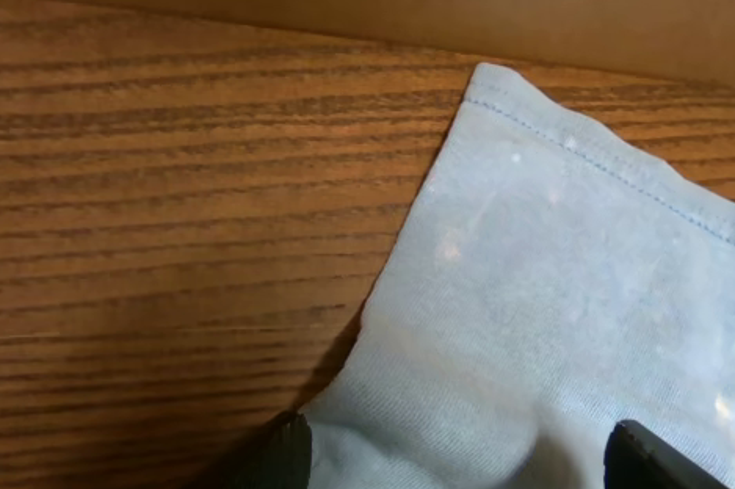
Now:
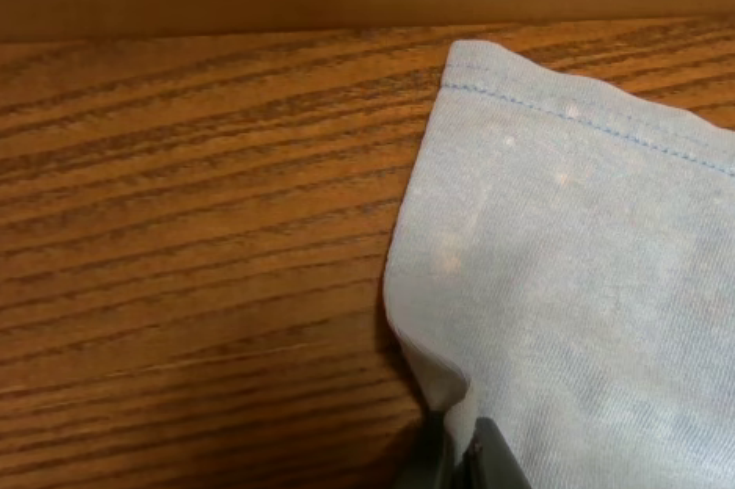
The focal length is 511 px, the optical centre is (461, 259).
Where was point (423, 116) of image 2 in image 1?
[442, 131]
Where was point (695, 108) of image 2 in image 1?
[668, 161]
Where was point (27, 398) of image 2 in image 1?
[62, 344]
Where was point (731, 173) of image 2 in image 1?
[690, 222]
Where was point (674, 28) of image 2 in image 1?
[658, 89]
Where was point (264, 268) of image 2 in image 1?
[290, 251]
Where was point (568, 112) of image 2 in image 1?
[567, 143]
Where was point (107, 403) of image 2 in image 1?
[138, 357]
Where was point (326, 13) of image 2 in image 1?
[366, 25]
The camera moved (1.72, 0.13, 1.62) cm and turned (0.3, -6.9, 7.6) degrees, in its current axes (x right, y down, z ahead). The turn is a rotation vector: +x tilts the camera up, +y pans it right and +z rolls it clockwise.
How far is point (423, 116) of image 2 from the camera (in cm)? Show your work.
Match in image 1: (442, 131)
Lens distortion: small
Corrected for the turn = (442, 131) rotated by (-0.3, 6.9, -7.6) degrees = (487, 133)
Shift in x = 487 - 423 = 64 px
Pixels from centre = 487 - 461 = 26 px
Depth = (focal length × move right - pixels from centre × move ahead) / shift = (511 × 1.72 - 26 × 1.62) / 64 = (878.92 - 42.12) / 64 = 836.8 / 64 = 13.1 cm
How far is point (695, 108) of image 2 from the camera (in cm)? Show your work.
Match in image 1: (668, 161)
Lens distortion: small
Corrected for the turn = (668, 161) rotated by (-0.3, 6.9, -7.6) degrees = (727, 126)
Shift in x = 727 - 695 = 32 px
Pixels from centre = 727 - 461 = 266 px
Depth = (focal length × move right - pixels from centre × move ahead) / shift = (511 × 1.72 - 266 × 1.62) / 32 = (878.92 - 430.92) / 32 = 448 / 32 = 14.0 cm
